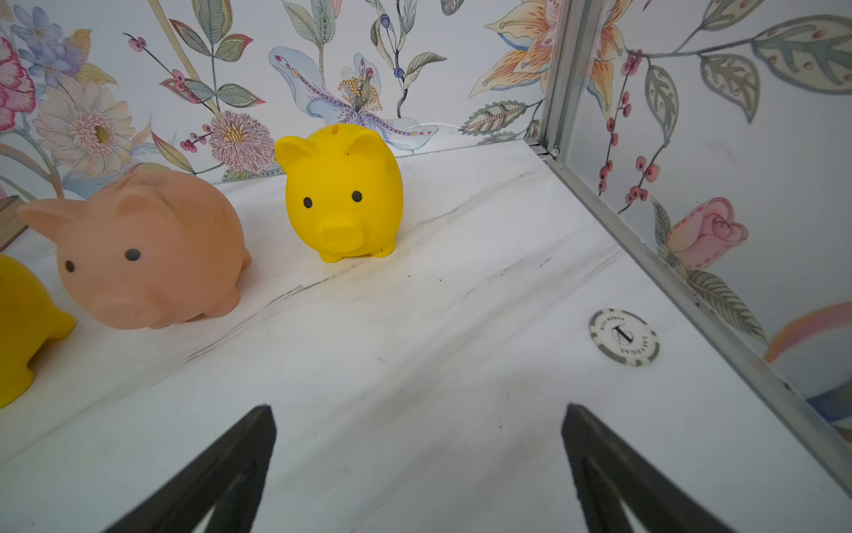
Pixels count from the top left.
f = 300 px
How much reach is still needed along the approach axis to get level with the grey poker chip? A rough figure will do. Around 10cm
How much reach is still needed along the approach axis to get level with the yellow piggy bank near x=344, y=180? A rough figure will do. Around 15cm
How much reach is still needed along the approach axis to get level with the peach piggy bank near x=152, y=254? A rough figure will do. Around 10cm
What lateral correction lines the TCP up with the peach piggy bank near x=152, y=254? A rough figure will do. Left: 17cm
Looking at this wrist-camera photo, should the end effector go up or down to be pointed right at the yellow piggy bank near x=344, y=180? Up
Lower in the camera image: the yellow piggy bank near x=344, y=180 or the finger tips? The finger tips
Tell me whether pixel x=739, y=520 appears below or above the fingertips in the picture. Below
